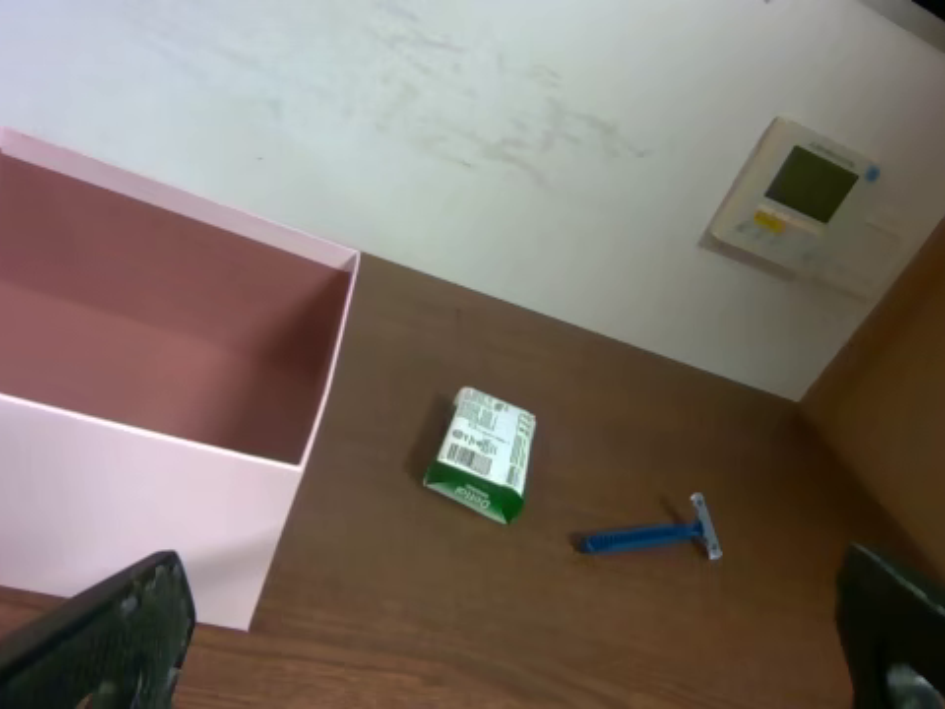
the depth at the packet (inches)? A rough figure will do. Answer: 15 in
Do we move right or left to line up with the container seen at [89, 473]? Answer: left
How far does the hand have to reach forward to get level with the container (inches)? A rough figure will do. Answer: 4 in
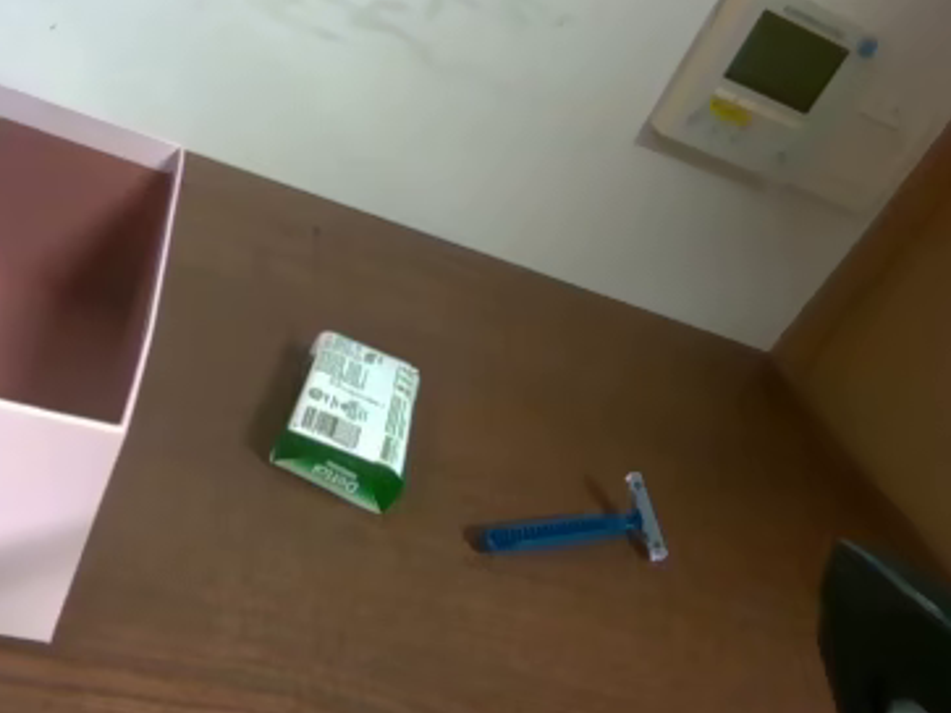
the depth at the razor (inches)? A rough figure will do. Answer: 16 in
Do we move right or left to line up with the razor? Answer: right
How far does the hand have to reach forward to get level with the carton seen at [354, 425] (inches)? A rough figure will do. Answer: 9 in
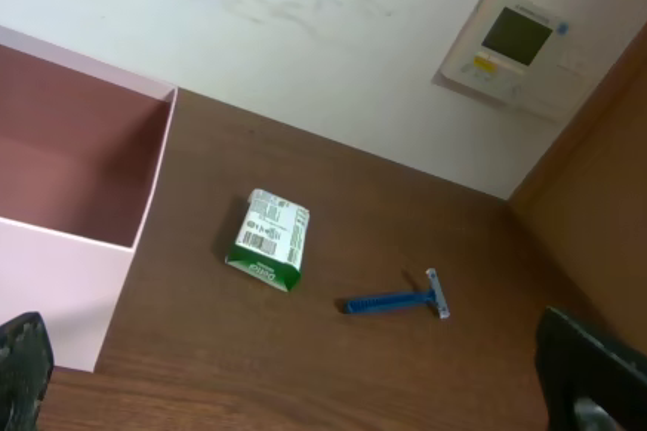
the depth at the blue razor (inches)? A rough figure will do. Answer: 16 in
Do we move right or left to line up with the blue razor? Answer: right
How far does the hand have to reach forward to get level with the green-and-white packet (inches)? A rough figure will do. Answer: 10 in
